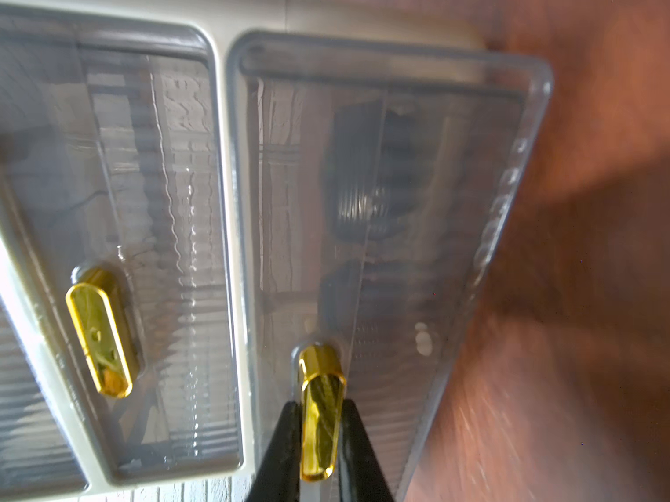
In the comparison between pixel <534, 450> and pixel <73, 22>, the closer to the camera is pixel <73, 22>.
Comparing pixel <17, 389> with pixel <86, 27>, the nearer to the camera is pixel <86, 27>.
Pixel <573, 349> lies at roughly 0.074 meters from the camera.
Comparing pixel <208, 473> with pixel <355, 461>, the nearer to the camera is pixel <355, 461>.
The straight-line distance between pixel <17, 389> and pixel <208, 473> is 0.077 meters.
Pixel <355, 461> and pixel <534, 450> are 0.054 meters apart.
